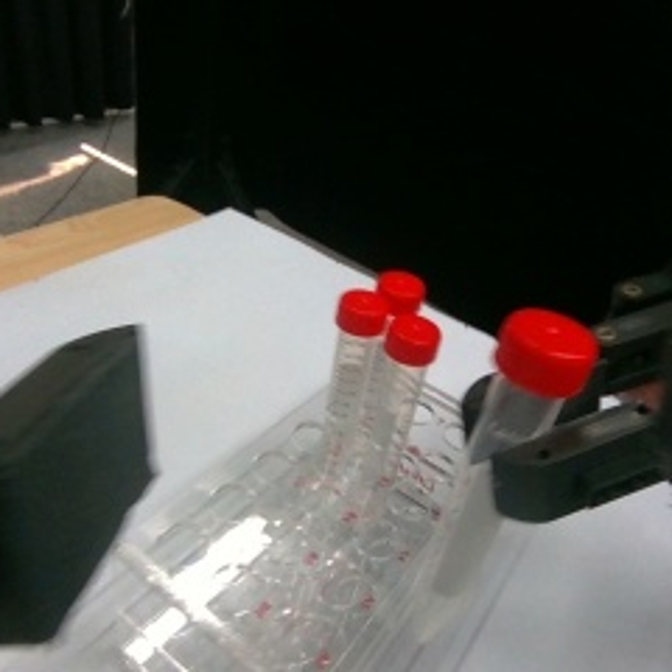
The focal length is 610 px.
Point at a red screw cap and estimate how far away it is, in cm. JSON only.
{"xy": [362, 309], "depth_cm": 23.6}
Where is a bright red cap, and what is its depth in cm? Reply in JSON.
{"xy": [547, 348], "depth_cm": 13.0}
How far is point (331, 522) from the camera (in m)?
0.221
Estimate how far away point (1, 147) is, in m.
1.971
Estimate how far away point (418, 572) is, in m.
0.208
